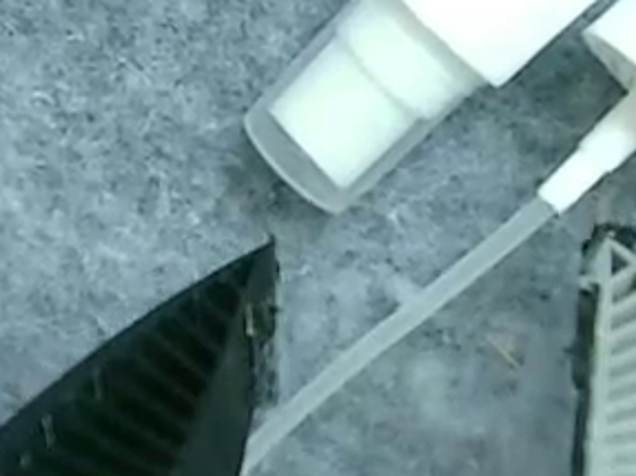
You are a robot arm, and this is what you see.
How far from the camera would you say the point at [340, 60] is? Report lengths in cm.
The distance from the camera to the point at [340, 60] is 11.8 cm.
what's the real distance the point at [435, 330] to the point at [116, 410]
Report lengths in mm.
Taking depth into account, the point at [435, 330] and the point at [116, 410] are 52 mm apart.
